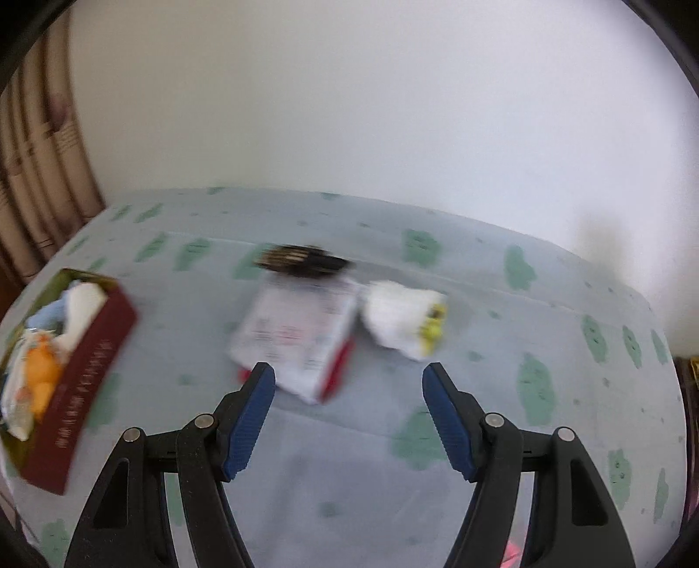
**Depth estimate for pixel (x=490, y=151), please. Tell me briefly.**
Pixel (x=490, y=151) lies at roughly 24.2 centimetres from the camera.

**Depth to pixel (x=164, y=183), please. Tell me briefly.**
The range from the camera to pixel (x=164, y=183) is 42.1 centimetres.

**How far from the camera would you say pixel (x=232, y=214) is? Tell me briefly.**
From where the picture was taken, pixel (x=232, y=214) is about 33.0 centimetres away.

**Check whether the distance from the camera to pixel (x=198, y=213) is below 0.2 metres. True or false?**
false

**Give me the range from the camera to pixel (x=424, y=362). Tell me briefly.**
Measured from the camera, pixel (x=424, y=362) is 19.1 centimetres away.

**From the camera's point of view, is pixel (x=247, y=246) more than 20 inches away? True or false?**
false

